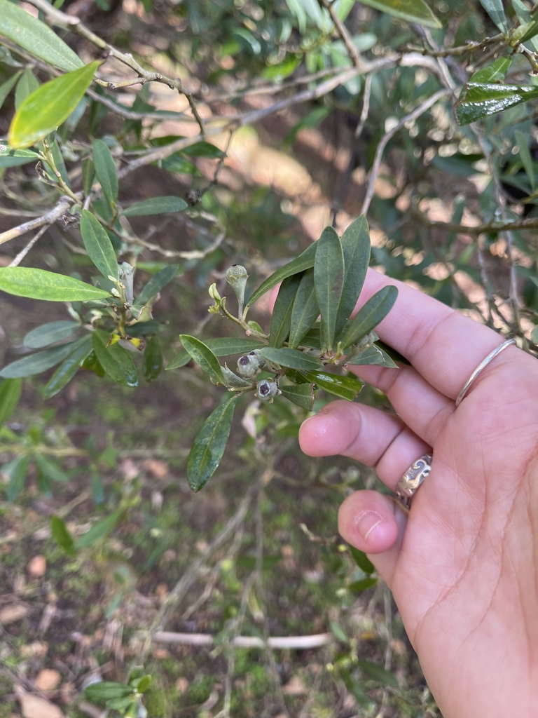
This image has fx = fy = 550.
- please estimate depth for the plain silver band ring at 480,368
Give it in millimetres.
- About 120 mm.
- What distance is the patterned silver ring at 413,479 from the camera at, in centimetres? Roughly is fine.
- About 13 cm.
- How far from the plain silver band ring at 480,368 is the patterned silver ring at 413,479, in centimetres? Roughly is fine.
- About 3 cm.
